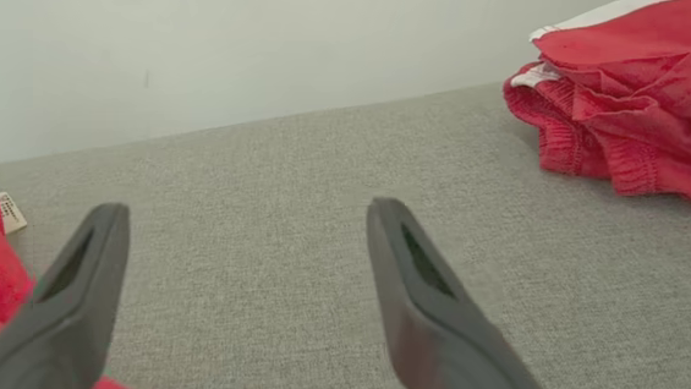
**Question:** Need depth of the surface at x=641, y=317 from the camera. (in centimeters)
**Answer:** 24.5 centimeters

**Question:** Guess how far the surface at x=448, y=202 is from the lens. (in centimeters)
**Answer:** 31.4 centimeters

**Question:** How far is the surface at x=290, y=3 beyond the surface at x=539, y=348 as seen from the camera? (in centimeters)
**Answer:** 30.9 centimeters

